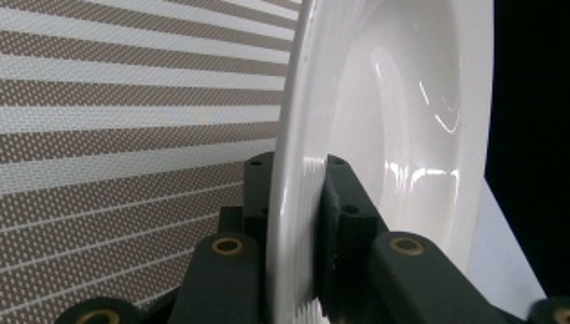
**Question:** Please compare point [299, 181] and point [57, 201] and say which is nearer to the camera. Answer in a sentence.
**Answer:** Between point [299, 181] and point [57, 201], the lens is nearest to point [299, 181].

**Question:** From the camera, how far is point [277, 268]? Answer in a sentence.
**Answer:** Along the camera's viewing axis, point [277, 268] is 7.1 centimeters out.

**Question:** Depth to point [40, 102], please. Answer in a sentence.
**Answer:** In camera coordinates, point [40, 102] has a depth of 14.8 centimeters.

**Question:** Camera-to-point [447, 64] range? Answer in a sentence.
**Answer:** From the viewpoint of this photo, point [447, 64] is 18.1 centimeters away.

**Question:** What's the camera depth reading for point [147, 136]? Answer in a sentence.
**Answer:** The range from the camera to point [147, 136] is 17.8 centimeters.

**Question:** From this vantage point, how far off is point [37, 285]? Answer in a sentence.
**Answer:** The depth of point [37, 285] is 12.1 centimeters.

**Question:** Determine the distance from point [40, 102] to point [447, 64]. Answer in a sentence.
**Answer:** The estimated distance from point [447, 64] to point [40, 102] is 17.1 centimeters.

